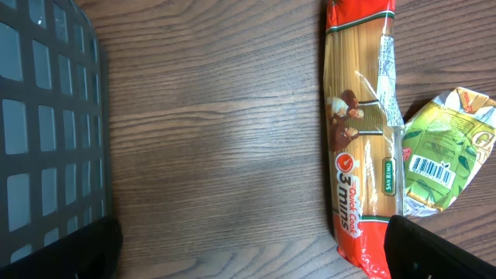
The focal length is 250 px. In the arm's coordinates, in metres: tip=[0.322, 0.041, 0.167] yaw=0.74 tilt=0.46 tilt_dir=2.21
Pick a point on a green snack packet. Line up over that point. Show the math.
Green snack packet: pixel (448, 139)
Where the gripper would land: (239, 172)
Gap right in the picture ≈ 0.195 m
Gap up in the picture ≈ 0.036 m
Picture right, in the arm's axes = (cos(yaw), sin(yaw)) = (cos(0.74), sin(0.74)) = (0.738, 0.674)
Picture up, in the arm's axes = (-sin(yaw), cos(yaw)) = (-0.674, 0.738)
Move = gap right * picture right + gap up * picture up = 0.195 * (0.738, 0.674) + 0.036 * (-0.674, 0.738) = (0.120, 0.158) m
Target = tip + move = (0.322, 0.041) + (0.120, 0.158) = (0.442, 0.199) m
Distance to move = sqrt(0.120^2 + 0.158^2) = 0.198 m
Lined up before moving (within 0.02 m)? 0.198 >= 0.02, so no
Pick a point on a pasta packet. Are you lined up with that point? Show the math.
Pasta packet: pixel (364, 117)
Where the gripper would land: (239, 172)
Gap right in the picture ≈ 0.110 m
Gap up in the picture ≈ 0.055 m
Picture right, in the arm's axes = (cos(yaw), sin(yaw)) = (cos(0.74), sin(0.74)) = (0.738, 0.674)
Picture up, in the arm's axes = (-sin(yaw), cos(yaw)) = (-0.674, 0.738)
Move = gap right * picture right + gap up * picture up = 0.110 * (0.738, 0.674) + 0.055 * (-0.674, 0.738) = (0.044, 0.115) m
Target = tip + move = (0.322, 0.041) + (0.044, 0.115) = (0.366, 0.156) m
Distance to move = sqrt(0.044^2 + 0.115^2) = 0.123 m
Lined up (within 0.02 m)? 0.123 >= 0.02, so no
